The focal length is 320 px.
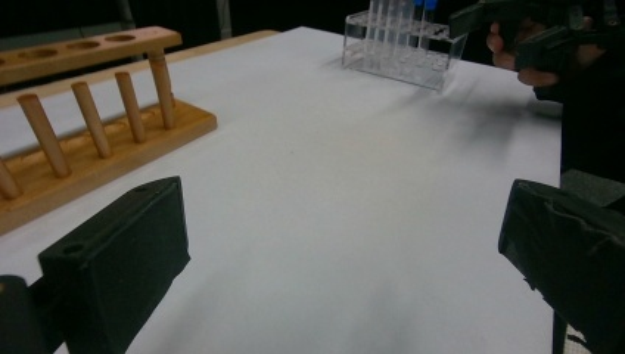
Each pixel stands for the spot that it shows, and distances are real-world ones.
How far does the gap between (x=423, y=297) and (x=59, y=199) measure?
0.247m

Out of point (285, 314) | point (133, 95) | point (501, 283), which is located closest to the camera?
point (285, 314)

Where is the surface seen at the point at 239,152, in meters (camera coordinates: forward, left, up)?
(0.291, 0.066, 0.023)

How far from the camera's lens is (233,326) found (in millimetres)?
162

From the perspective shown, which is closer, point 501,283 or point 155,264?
point 155,264

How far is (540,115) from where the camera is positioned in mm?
393

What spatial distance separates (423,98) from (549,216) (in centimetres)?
38.0

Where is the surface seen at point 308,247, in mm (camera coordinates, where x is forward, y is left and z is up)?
(207, 2, -45)

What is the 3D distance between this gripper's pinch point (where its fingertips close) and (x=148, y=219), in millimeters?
62

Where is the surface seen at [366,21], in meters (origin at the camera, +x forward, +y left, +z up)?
(0.463, -0.078, 0.227)

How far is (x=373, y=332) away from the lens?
164 mm

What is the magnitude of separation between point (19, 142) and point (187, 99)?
159mm

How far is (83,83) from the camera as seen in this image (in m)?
0.213

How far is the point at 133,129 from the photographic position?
25.8 cm

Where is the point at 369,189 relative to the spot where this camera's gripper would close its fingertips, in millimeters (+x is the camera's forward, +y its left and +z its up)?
(144, -36, -2)

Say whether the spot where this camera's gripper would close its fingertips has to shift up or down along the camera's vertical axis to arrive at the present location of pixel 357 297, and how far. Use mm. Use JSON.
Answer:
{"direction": "down", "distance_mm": 60}

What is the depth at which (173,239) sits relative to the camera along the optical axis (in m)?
0.083

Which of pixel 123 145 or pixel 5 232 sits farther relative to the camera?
pixel 123 145

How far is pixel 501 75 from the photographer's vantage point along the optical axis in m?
0.510

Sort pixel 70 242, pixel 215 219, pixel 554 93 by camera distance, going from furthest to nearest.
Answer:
pixel 554 93, pixel 215 219, pixel 70 242

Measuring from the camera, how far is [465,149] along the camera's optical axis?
0.316 metres

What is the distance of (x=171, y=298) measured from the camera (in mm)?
172

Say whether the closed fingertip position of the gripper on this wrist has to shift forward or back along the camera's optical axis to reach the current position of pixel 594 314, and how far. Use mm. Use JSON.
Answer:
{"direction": "back", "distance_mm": 53}

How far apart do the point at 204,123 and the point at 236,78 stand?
0.507ft

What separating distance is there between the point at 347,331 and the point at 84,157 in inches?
9.13

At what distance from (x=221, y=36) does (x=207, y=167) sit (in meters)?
2.745

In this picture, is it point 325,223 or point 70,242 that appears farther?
point 325,223
